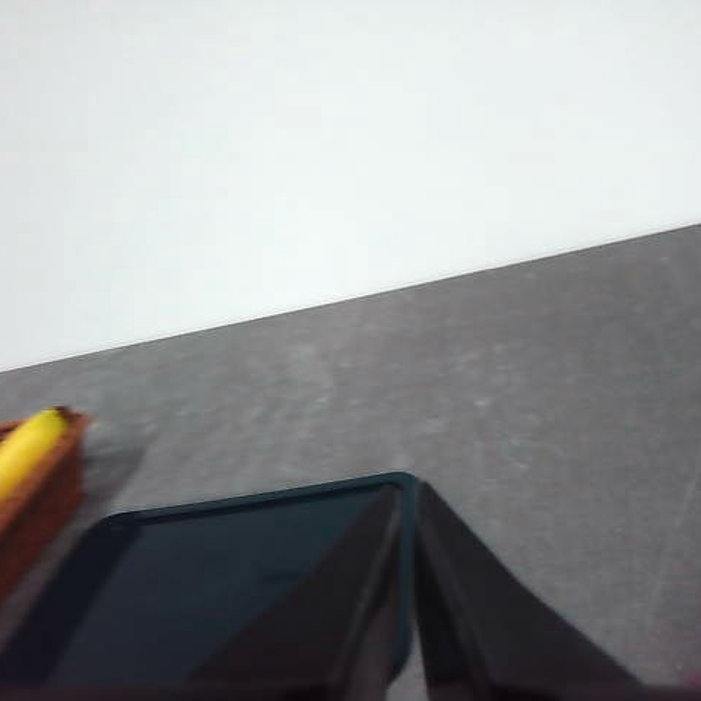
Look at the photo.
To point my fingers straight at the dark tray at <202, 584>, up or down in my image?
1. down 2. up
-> 1
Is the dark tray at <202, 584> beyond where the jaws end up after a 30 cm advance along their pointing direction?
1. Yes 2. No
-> 2
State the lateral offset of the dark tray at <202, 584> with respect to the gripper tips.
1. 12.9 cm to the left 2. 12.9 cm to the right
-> 1
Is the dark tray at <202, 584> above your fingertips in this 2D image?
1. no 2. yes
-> 1
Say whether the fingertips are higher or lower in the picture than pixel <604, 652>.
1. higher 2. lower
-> 1
